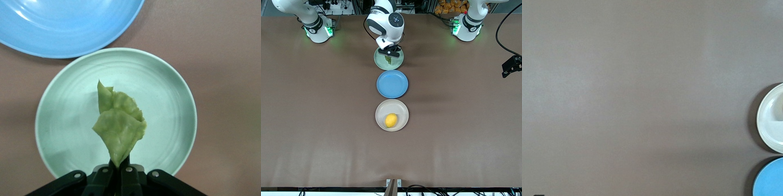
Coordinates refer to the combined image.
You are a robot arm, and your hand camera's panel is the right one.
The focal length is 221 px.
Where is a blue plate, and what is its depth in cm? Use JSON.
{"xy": [782, 190], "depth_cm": 60.0}
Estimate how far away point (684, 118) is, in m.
0.590
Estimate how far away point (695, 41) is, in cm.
57.3
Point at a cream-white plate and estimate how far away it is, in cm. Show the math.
Pixel: (779, 130)
Endpoints: (780, 83), (780, 152)
Size in the image = 152 - 83 = 69 px
Actual size ≈ 18.2 cm
Depth = focal length · actual size / size in the image = 221 · 18.2 / 69 = 58.3 cm
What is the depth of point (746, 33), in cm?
57.2
